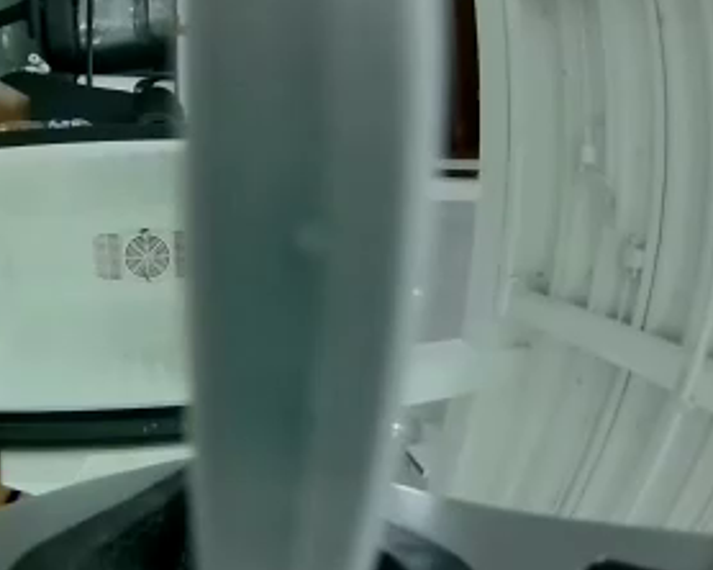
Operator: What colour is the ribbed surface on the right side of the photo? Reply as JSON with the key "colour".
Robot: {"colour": "white"}
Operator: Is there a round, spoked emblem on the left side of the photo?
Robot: Yes, there is.
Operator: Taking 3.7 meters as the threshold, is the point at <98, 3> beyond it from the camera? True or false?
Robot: False
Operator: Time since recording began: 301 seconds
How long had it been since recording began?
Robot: 301 seconds
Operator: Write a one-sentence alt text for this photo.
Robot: A blurry vertical object blocks the middle of a robot gripper's view, with a pale panel on the left and a ribbed surface on the right.
